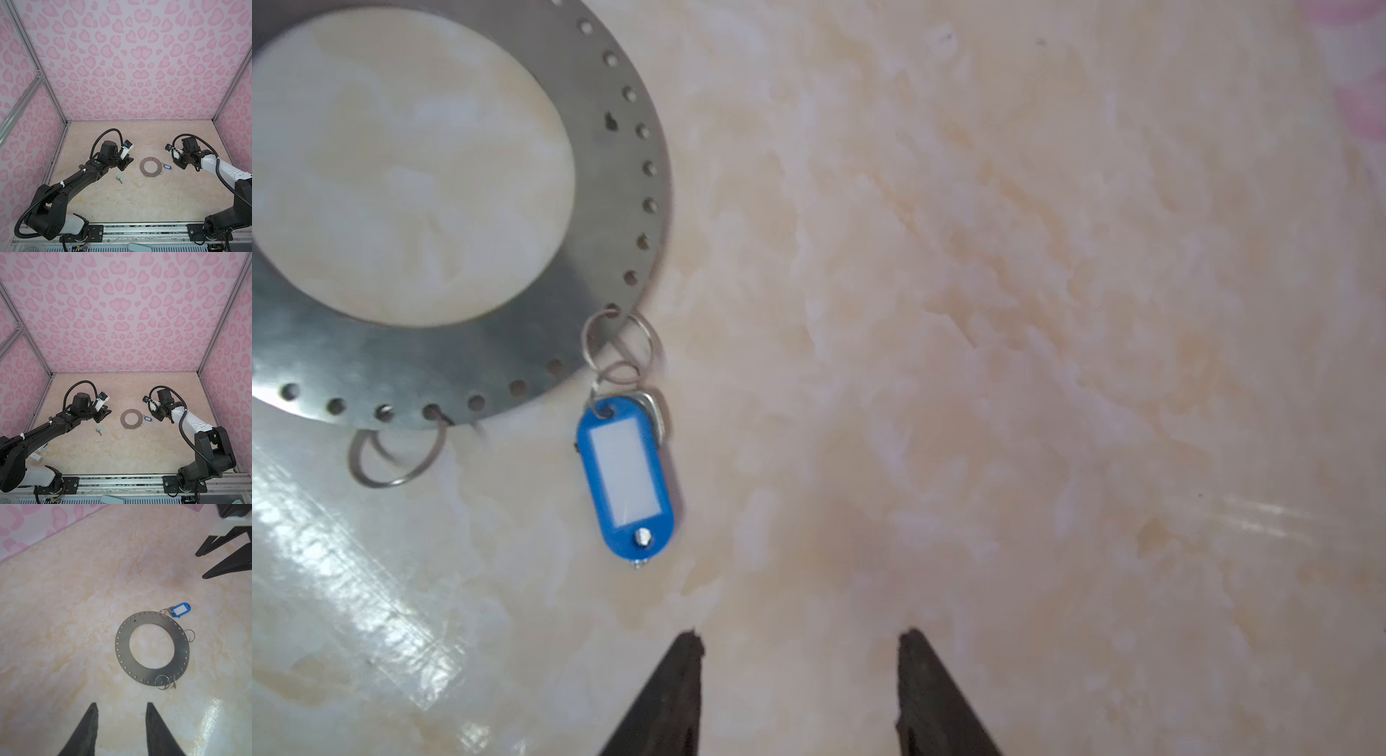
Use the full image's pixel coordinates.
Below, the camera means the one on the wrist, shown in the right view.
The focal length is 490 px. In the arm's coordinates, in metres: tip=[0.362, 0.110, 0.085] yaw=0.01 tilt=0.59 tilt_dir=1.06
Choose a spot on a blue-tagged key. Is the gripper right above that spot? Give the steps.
Blue-tagged key: pixel (627, 486)
Spot straight below the gripper: (729, 547)
Offset right in the picture ≈ -0.034 m
Offset up in the picture ≈ 0.022 m
Picture right, in the arm's axes = (cos(yaw), sin(yaw)) = (cos(0.01), sin(0.01)) = (1.000, 0.010)
Picture up, in the arm's axes = (-sin(yaw), cos(yaw)) = (-0.010, 1.000)
Move = offset right × picture right + offset up × picture up = -0.034 × (1.000, 0.010) + 0.022 × (-0.010, 1.000) = (-0.034, 0.022) m
Goal = tip + move = (0.362, 0.110) + (-0.034, 0.022) = (0.328, 0.132) m
Length of the move = √((-0.034)² + 0.022²) = 0.040 m
Lined up (within 0.02 m)? 0.040 ≥ 0.02, so no
